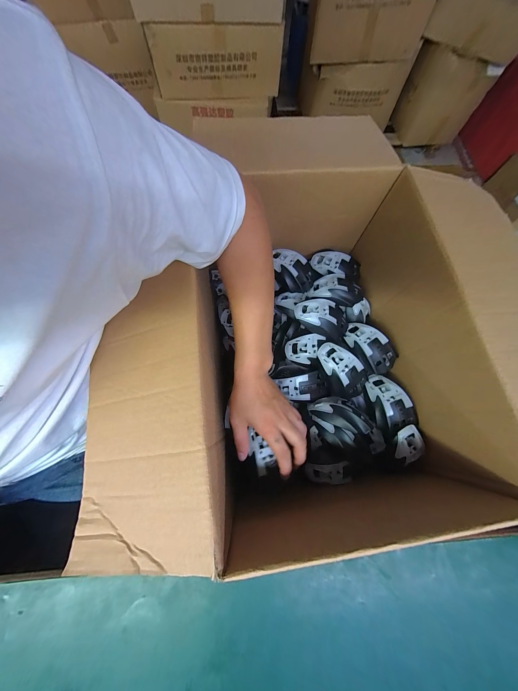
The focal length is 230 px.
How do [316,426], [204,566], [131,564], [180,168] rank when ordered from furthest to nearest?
[316,426] → [131,564] → [204,566] → [180,168]

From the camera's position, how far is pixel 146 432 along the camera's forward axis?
27.4 centimetres

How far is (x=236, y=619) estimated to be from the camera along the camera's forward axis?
25.9cm

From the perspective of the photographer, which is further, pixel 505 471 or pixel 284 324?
pixel 284 324

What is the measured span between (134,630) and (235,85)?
152.5 centimetres

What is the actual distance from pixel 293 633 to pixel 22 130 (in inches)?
18.77

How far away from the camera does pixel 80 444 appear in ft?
1.22

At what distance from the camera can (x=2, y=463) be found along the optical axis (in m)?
0.28

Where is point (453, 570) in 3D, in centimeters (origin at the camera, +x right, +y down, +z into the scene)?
(23.7, 27.5, 28.7)

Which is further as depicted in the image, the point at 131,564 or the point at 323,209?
the point at 323,209

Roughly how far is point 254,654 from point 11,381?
35.9 centimetres

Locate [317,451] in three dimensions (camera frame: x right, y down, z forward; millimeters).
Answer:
(108, 195, 432)

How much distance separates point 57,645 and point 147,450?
0.22 metres

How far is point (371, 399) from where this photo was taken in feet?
1.44

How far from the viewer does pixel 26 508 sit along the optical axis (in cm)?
36.6

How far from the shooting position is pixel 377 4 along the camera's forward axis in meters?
0.89

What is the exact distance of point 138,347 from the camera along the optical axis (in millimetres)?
310

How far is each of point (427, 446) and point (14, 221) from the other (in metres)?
0.57

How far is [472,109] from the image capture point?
1.20 metres

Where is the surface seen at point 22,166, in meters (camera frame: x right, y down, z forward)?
(-0.117, -0.088, 0.116)

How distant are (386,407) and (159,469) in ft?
1.25

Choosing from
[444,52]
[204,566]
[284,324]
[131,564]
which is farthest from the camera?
[444,52]
